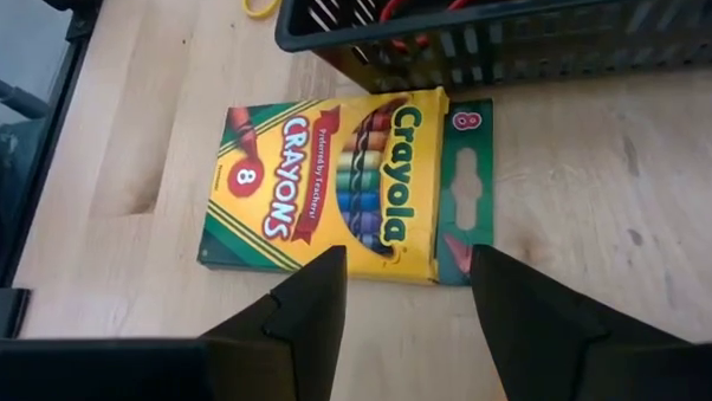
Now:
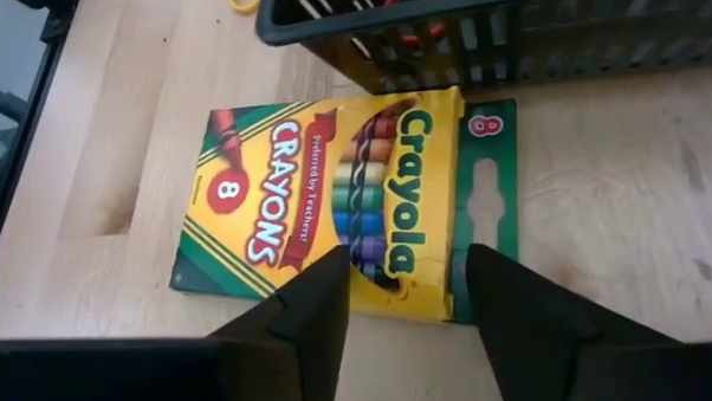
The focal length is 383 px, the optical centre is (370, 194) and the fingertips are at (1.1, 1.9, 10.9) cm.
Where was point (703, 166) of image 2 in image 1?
[639, 155]
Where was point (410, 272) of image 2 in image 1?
[402, 240]
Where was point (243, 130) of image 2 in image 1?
[257, 125]
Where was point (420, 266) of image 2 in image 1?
[410, 235]
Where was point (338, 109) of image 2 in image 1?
[341, 106]
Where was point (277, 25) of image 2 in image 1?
[293, 35]
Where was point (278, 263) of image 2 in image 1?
[290, 237]
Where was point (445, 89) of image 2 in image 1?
[432, 89]
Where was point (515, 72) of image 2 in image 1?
[489, 75]
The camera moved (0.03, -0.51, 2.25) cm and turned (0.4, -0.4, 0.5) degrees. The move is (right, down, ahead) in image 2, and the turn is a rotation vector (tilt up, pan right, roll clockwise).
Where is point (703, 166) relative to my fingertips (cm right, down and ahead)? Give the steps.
Same point in image 1: (639, 155)
Lens distortion: small
With the camera's turn undone = (639, 155) rotated by (-0.4, 0.4, -0.5) degrees = (642, 155)
Shift in x = 642 - 703 = -61 px
Pixels from centre = 642 - 370 = 272 px
Depth = (focal length * move right - pixels from centre * move ahead) / shift = (383 * 0.03 - 272 * 2.25) / (-61) = (11.49 - 612) / (-61) = -600.51 / (-61) = 9.8 cm
Right of the camera = (x - centre x) * depth / focal length = (703 - 370) * 9.8 / 383 = 8.5 cm
Down from the camera = (y - centre y) * depth / focal length = (166 - 194) * 9.8 / 383 = -0.7 cm
From the fingertips = (right, down, depth) - fingertips = (8.5, -0.7, 9.8) - (1.1, 1.9, 10.9) = (7.4, -2.6, -1.1) cm
Would the fingertips close on that exact spot? no
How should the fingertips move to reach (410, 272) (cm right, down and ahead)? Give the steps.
Same point in image 1: (402, 240)
Lens distortion: small
With the camera's turn undone = (402, 240) rotated by (-0.4, 0.4, -0.5) degrees = (405, 242)
Shift in y = 242 - 272 = -30 px
Pixels from centre = 242 - 194 = 48 px
Depth = (focal length * move down - pixels from centre * move ahead) / shift = (383 * (-0.51) - 48 * 2.25) / (-30) = (-195.33 - 108) / (-30) = -303.33 / (-30) = 10.1 cm
Right of the camera = (x - centre x) * depth / focal length = (410 - 370) * 10.1 / 383 = 1.1 cm
Down from the camera = (y - centre y) * depth / focal length = (272 - 194) * 10.1 / 383 = 2.1 cm
From the fingertips = (right, down, depth) - fingertips = (1.1, 2.1, 10.1) - (1.1, 1.9, 10.9) = (0.0, 0.2, -0.8) cm
Would the fingertips close on that exact spot? yes
